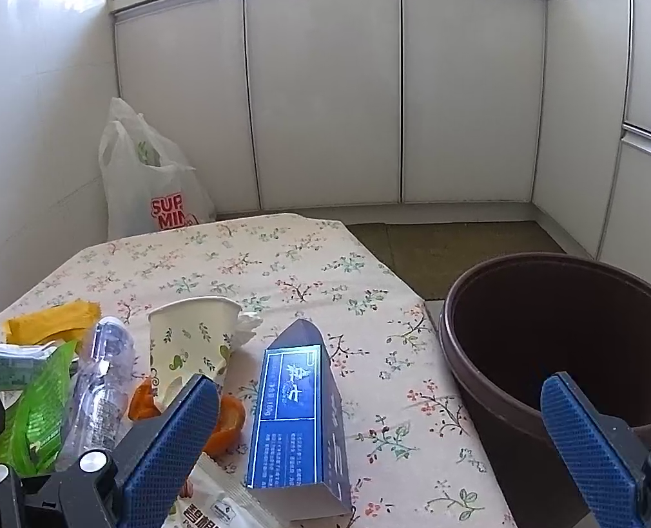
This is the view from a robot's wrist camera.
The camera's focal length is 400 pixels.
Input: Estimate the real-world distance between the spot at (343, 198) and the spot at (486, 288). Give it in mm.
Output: 766 mm
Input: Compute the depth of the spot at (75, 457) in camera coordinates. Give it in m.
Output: 0.189 m
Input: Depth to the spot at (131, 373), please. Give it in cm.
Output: 32.3 cm
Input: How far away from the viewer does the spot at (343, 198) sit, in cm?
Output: 111.6 cm
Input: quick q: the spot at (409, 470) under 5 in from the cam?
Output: No
